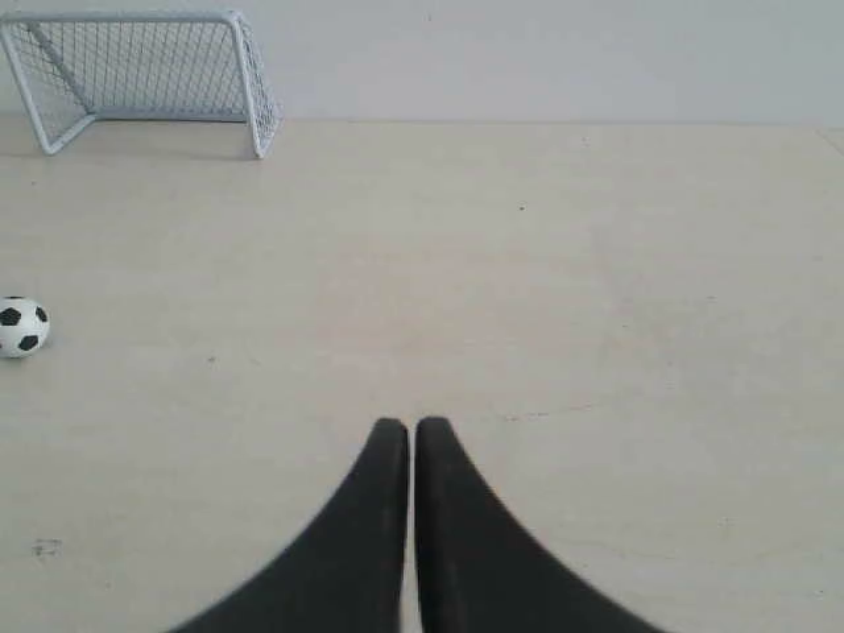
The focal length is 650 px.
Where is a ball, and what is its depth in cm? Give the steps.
Pixel: (24, 322)
Edge pixels: (25, 298), (25, 355)
Span in pixels = 355 - 298 = 57 px
Real span ~ 3.3 cm
Depth = focal length * real span / span in pixels = 650 * 3.3 / 57 = 37.6 cm
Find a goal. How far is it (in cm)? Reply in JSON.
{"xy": [86, 66], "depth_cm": 62.2}
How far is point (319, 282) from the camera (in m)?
0.450
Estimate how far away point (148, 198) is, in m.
0.543
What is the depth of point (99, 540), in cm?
29.7
